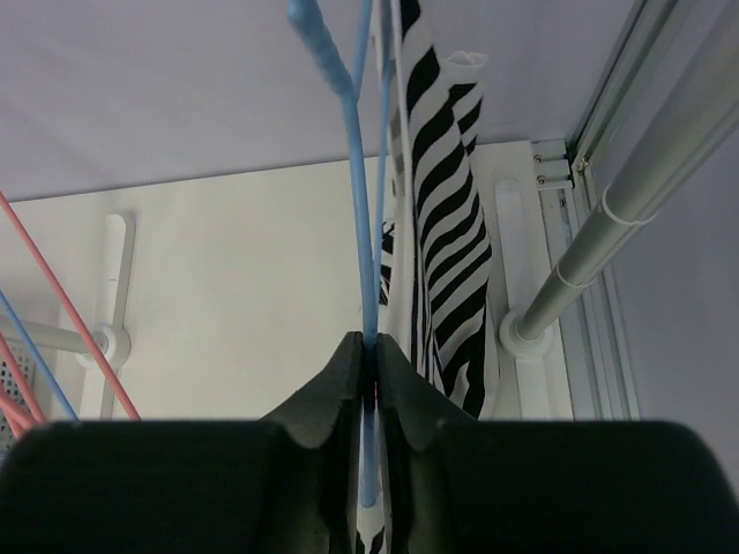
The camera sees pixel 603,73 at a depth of 47.0 cm.
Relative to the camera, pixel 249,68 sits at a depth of 43.9 cm.
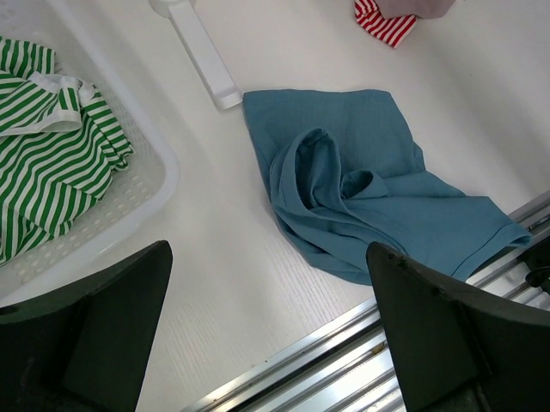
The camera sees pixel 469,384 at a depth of 7.6 cm.
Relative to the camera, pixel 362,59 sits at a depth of 45.3 cm.
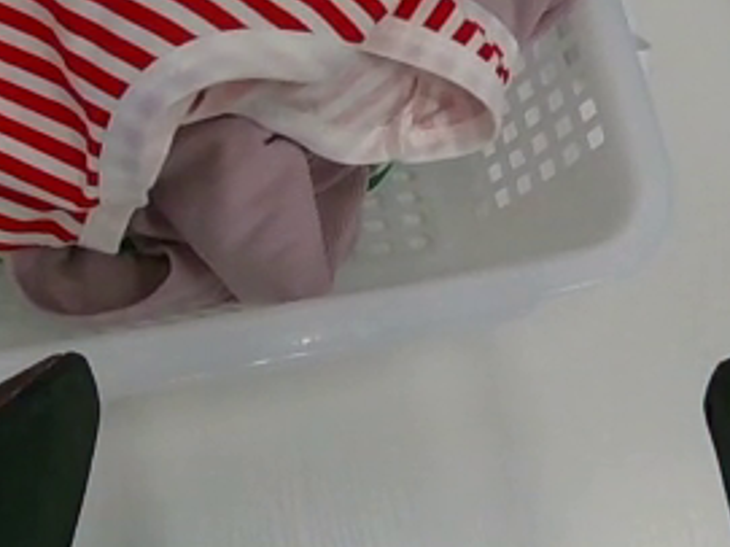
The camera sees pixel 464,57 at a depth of 30.4 cm.
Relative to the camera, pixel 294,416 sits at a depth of 39.0 cm.
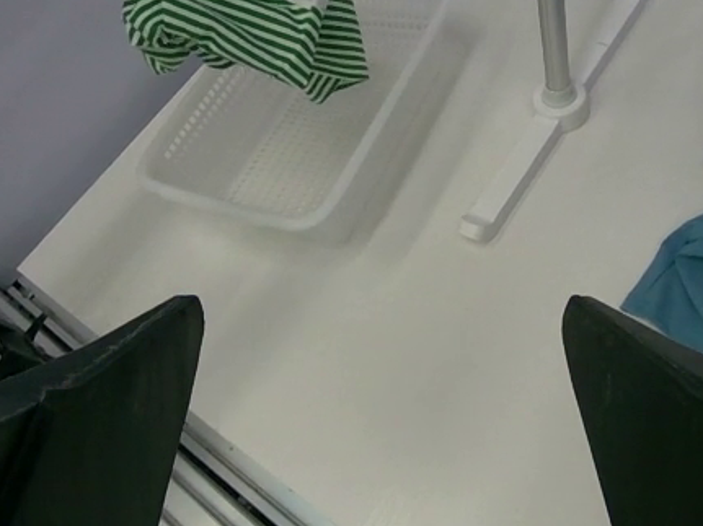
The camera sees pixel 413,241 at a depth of 65.4 cm.
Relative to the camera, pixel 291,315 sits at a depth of 66.3 cm.
